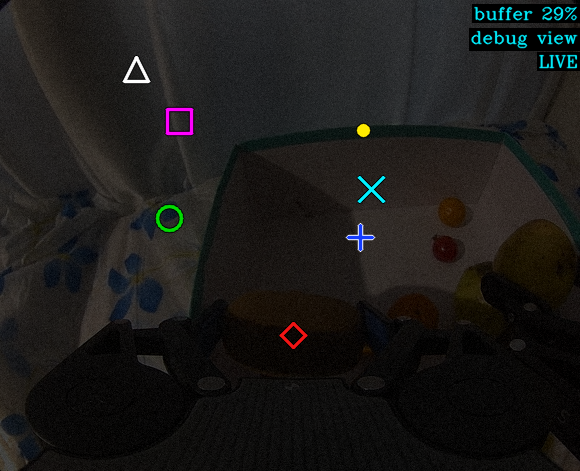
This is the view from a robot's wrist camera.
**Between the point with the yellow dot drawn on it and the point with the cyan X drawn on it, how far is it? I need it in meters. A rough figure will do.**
The distance is about 0.07 m.

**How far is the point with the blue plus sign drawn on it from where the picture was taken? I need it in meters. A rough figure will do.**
0.28 m, roughly.

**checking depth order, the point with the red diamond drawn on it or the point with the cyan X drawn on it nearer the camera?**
The nearer one is the point with the red diamond drawn on it.

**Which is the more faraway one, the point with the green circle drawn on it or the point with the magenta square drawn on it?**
The point with the green circle drawn on it, by depth.

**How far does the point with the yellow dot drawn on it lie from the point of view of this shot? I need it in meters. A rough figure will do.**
Estimated at 0.22 m.

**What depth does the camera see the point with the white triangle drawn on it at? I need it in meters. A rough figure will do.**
0.22 m.

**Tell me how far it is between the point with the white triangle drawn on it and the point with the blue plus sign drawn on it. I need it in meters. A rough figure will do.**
About 0.31 m, straight-line.

